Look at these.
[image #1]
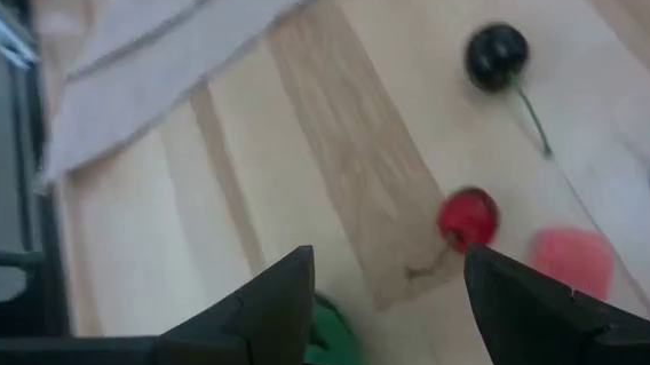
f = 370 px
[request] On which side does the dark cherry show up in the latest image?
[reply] right
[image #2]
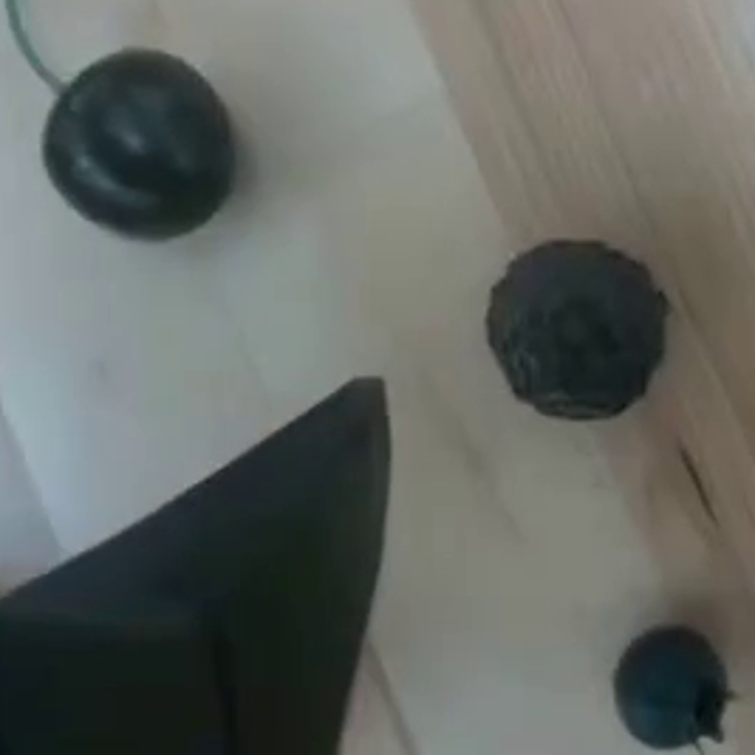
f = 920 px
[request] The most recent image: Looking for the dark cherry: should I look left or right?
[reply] left
